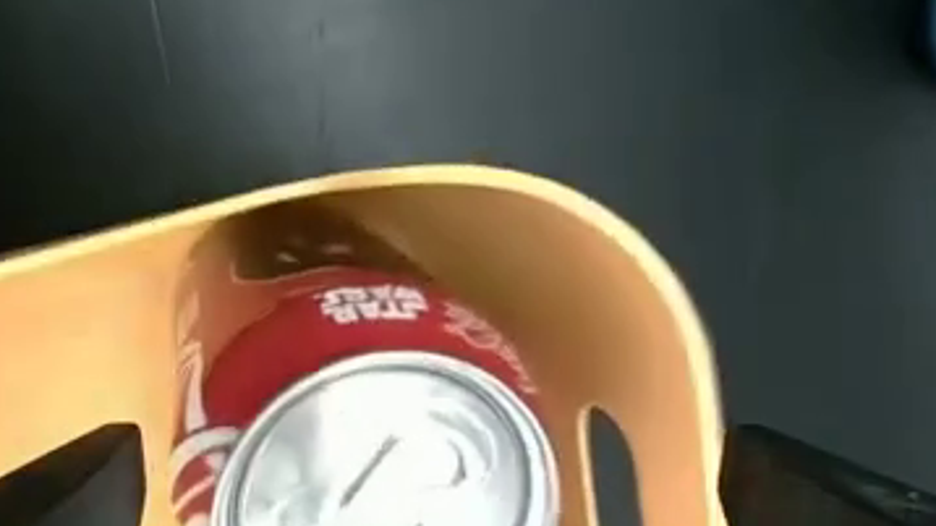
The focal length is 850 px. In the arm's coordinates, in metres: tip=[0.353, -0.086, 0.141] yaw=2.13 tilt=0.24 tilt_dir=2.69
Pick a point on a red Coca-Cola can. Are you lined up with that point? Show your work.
Red Coca-Cola can: pixel (367, 488)
Where the gripper would land: (404, 428)
Gap right in the image ≈ -0.004 m
Gap up in the image ≈ -0.009 m
Image right, in the arm's axes = (cos(yaw), sin(yaw)) = (cos(2.13), sin(2.13)) = (-0.531, 0.848)
Image up, in the arm's axes = (-sin(yaw), cos(yaw)) = (-0.848, -0.531)
Move = gap right × image right + gap up × image up = -0.004 × (-0.531, 0.848) + (-0.009) × (-0.848, -0.531) = (0.010, 0.001) m
Target = tip + move = (0.353, -0.086) + (0.010, 0.001) = (0.363, -0.085) m
Length of the move = √(0.010² + 0.001²) = 0.010 m
Lined up (within 0.02 m)? 0.010 < 0.02, so yes
